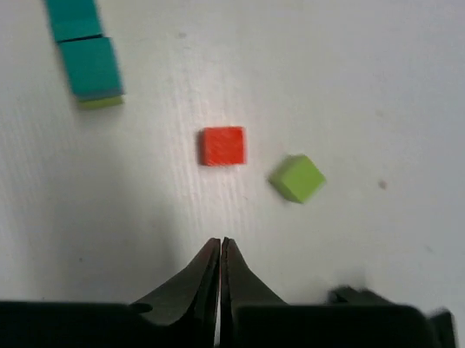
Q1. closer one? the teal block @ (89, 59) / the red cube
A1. The teal block

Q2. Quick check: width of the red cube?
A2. 1.0 inches

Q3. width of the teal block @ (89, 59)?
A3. 1.0 inches

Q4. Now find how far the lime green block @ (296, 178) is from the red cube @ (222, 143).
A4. 2.1 inches

